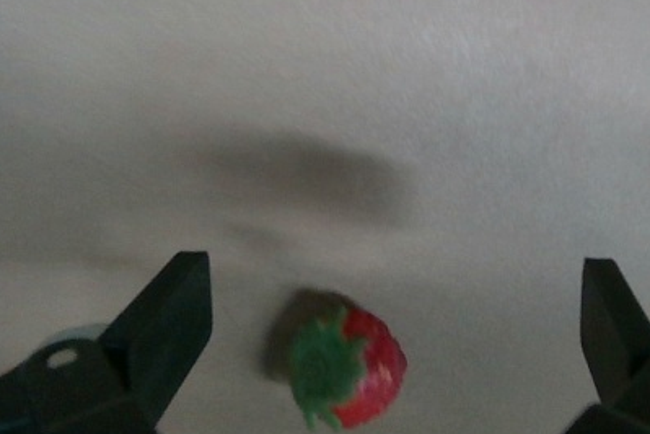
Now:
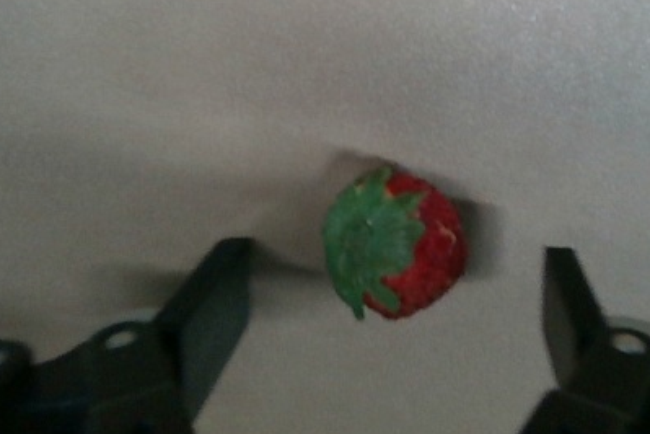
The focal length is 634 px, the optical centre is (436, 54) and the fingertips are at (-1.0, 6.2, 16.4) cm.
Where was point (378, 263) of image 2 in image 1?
[329, 394]
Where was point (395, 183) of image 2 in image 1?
[348, 327]
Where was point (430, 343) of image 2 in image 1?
out of view
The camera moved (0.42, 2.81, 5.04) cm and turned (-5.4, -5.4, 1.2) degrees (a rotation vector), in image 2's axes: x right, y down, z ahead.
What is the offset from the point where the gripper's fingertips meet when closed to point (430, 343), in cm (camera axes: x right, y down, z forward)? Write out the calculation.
Match in image 1: out of view, so can't triangulate
Depth ≈ 16.3 cm
Right of the camera = (x - centre x) × depth / focal length = (430 - 436) × 16.3 / 634 = -0.2 cm
Down from the camera = (y - centre y) × depth / focal length = (343 - 54) × 16.3 / 634 = 7.4 cm
Offset = (right, down, depth) - fingertips = (-0.2, 7.4, 16.3) - (-1.0, 6.2, 16.4) = (0.8, 1.2, -0.1) cm
Would the fingertips close on that exact spot? maybe
